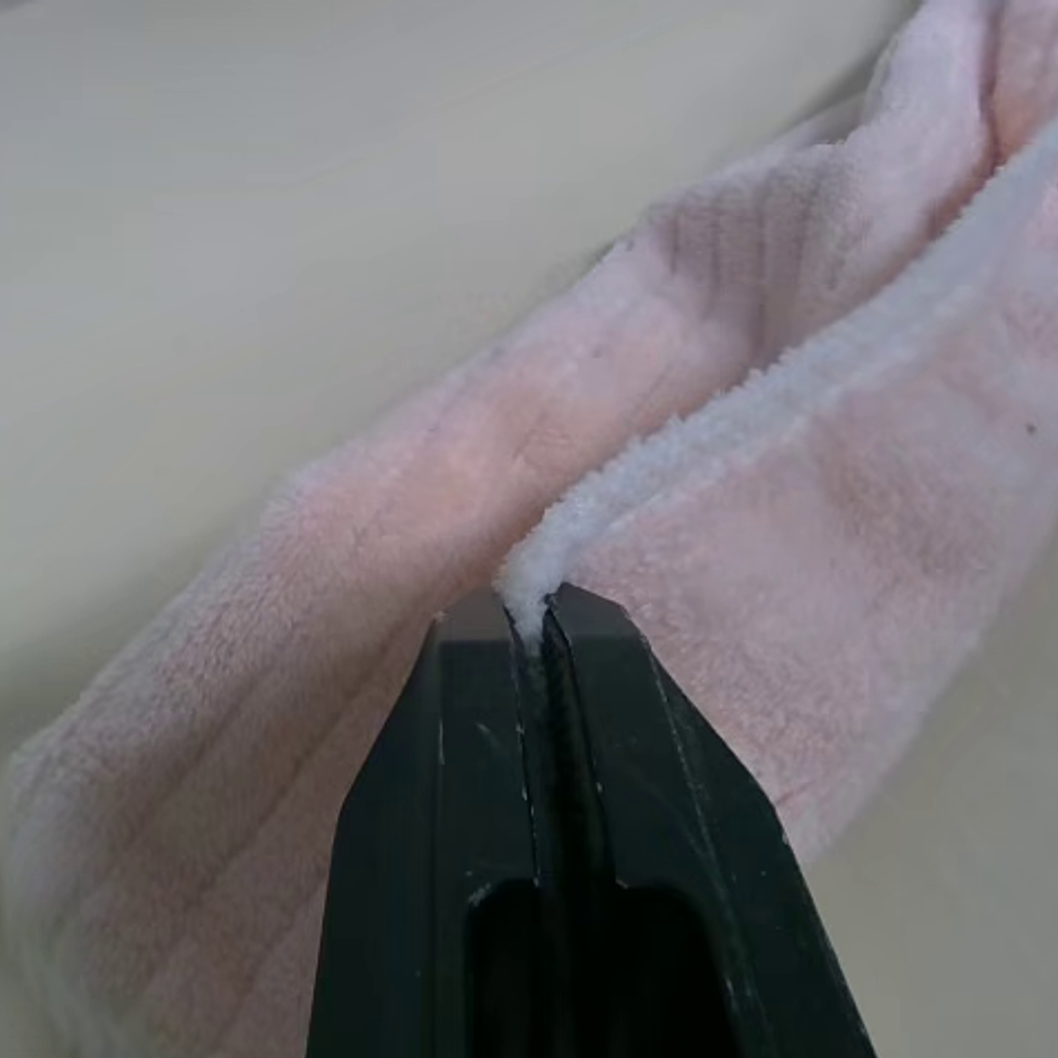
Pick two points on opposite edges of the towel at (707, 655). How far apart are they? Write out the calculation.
Actual size ≈ 9.3 cm
Edges: (482, 355), (837, 827)
Apparent size = √((837 - 482)² + (827 - 355)²) = 591 px
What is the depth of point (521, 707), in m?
0.072
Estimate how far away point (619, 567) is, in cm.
10.3
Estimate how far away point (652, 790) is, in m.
0.064
